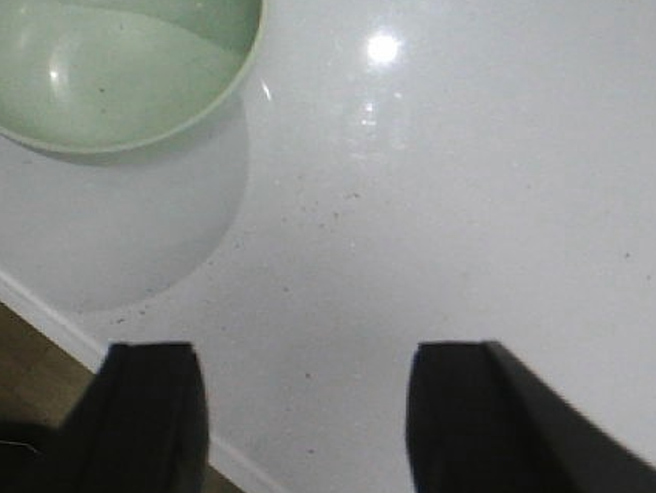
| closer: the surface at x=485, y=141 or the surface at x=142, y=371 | The surface at x=142, y=371 |
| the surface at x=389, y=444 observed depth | 312 millimeters |
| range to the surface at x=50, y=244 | 325 millimeters |
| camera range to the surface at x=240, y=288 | 325 millimeters |
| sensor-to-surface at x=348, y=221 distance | 336 millimeters |
